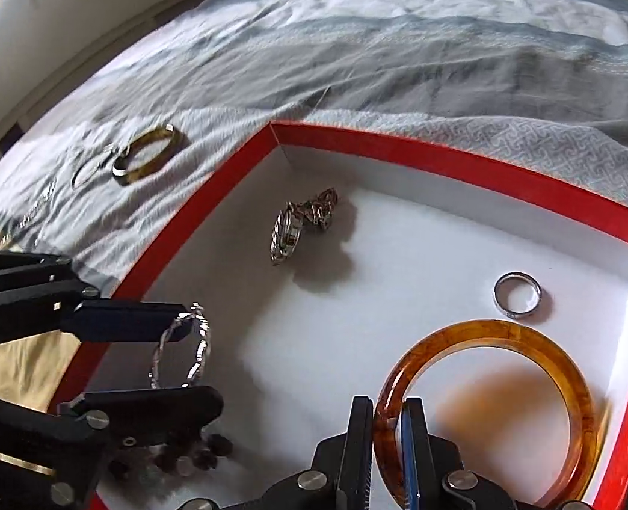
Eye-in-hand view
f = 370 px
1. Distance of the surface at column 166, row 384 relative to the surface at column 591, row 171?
roughly 243 mm
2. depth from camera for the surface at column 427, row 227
roughly 170 mm
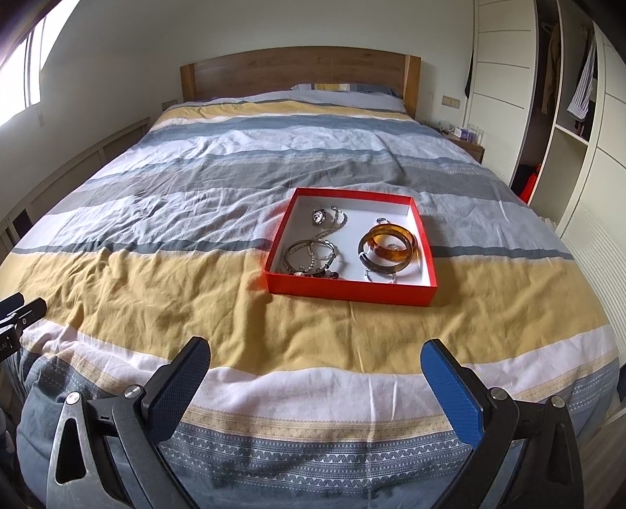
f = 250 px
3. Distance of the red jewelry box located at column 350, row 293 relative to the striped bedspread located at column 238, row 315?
roughly 131 mm
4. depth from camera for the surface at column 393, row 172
roughly 536 mm
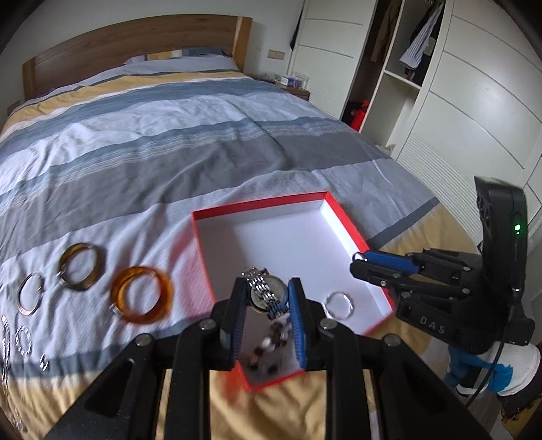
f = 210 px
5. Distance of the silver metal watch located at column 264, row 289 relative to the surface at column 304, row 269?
roughly 163 mm
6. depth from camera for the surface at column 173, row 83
roughly 848 mm
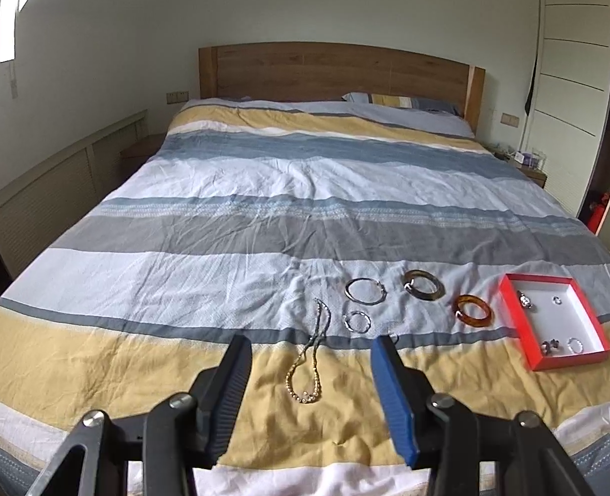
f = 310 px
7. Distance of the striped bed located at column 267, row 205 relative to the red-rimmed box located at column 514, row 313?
roughly 597 mm
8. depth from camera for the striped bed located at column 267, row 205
roughly 748 mm
